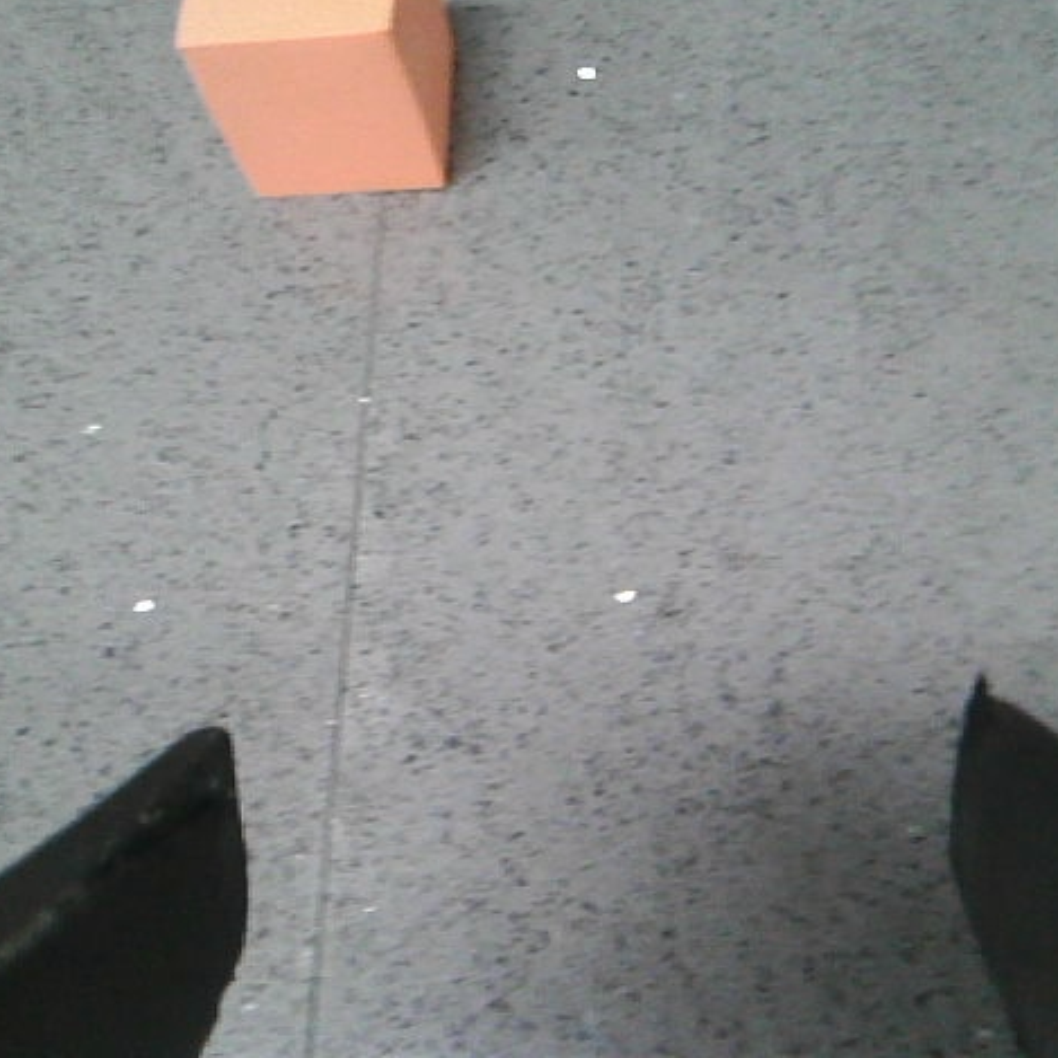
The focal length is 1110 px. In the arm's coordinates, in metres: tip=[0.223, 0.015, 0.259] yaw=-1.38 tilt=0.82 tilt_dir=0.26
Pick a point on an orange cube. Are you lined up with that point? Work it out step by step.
Orange cube: pixel (321, 71)
Where the gripper would land, going straight down: (653, 928)
Error right in the image ~ -0.080 m
Error up in the image ~ 0.214 m
Image right, in the arm's axes = (cos(yaw), sin(yaw)) = (cos(-1.38), sin(-1.38)) = (0.190, -0.982)
Image up, in the arm's axes = (-sin(yaw), cos(yaw)) = (0.982, 0.190)
Move = error right * image right + error up * image up = -0.080 * (0.190, -0.982) + 0.214 * (0.982, 0.190) = (0.195, 0.119) m
Goal = tip + move = (0.223, 0.015) + (0.195, 0.119) = (0.418, 0.134) m
Distance to move = sqrt(0.195**2 + 0.119**2) = 0.228 m
Lined up (within 0.02 m)? 0.228 >= 0.02, so no
